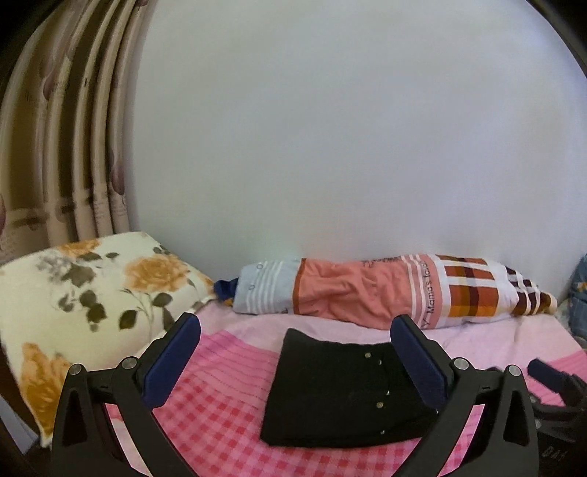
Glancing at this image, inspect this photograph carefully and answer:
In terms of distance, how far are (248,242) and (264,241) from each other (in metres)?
0.053

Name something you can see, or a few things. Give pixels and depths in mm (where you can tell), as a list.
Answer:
- black pants [338,389]: 289 mm
- floral pillow [80,304]
- pink bed sheet [219,389]: 316 mm

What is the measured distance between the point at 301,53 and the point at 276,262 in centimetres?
60.8

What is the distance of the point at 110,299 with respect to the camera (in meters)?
0.355

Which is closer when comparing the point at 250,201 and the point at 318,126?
the point at 318,126

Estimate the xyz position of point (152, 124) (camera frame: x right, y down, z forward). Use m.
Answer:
(-0.534, -0.464, 0.631)

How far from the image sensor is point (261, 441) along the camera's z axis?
9.02 inches

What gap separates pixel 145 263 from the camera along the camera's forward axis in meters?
0.503

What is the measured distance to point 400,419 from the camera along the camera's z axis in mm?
217

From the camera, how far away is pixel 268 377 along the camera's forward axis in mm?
351

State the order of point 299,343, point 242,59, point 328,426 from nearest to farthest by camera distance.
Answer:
point 328,426 → point 299,343 → point 242,59

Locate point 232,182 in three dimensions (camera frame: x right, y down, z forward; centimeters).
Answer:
(-18.5, -19.5, 63.4)

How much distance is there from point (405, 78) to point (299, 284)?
0.621m

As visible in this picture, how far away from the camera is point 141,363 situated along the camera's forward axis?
63 millimetres

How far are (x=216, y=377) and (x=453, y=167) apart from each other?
732 millimetres

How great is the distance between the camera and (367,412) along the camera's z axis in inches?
9.48

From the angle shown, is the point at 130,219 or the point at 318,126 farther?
the point at 130,219

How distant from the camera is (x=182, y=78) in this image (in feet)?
1.807
